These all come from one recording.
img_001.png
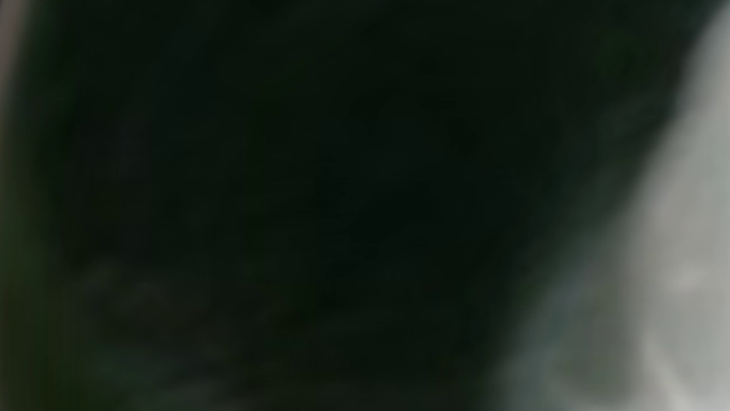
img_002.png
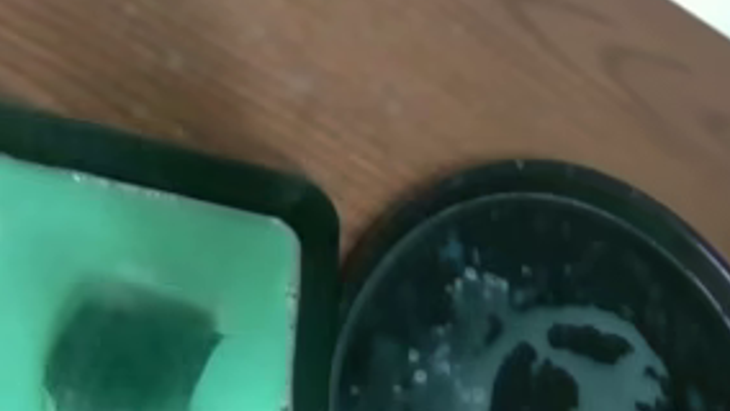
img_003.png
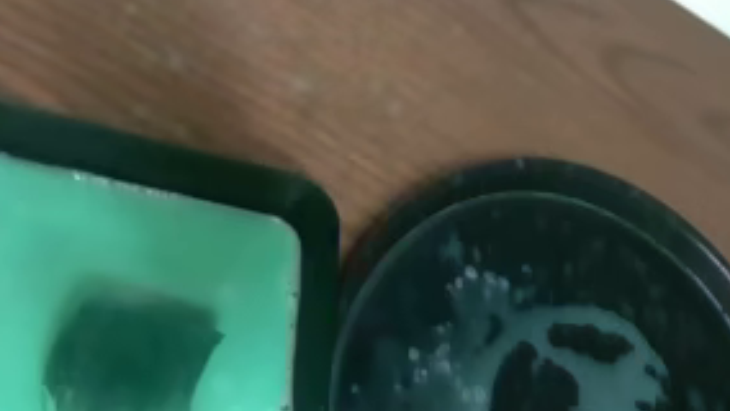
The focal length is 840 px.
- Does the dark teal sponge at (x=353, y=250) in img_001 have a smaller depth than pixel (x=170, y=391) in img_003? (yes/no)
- Yes.
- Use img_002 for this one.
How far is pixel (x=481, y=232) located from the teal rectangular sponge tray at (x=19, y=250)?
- 24.9 centimeters.
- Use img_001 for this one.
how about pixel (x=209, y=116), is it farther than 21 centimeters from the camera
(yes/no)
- No.
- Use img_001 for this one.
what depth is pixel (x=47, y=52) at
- 9.1 centimeters.
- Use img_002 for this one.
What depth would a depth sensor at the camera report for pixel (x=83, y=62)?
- 43.8 centimeters.
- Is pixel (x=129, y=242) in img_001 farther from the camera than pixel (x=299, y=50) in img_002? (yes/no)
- No.
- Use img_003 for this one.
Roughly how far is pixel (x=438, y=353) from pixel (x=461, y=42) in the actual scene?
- 21.9 centimeters.
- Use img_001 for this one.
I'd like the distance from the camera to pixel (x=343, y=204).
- 9.7 centimeters.
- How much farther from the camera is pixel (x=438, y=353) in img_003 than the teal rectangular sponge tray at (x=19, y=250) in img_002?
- 6.8 centimeters.
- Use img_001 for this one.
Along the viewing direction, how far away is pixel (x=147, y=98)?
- 9.3 centimeters.
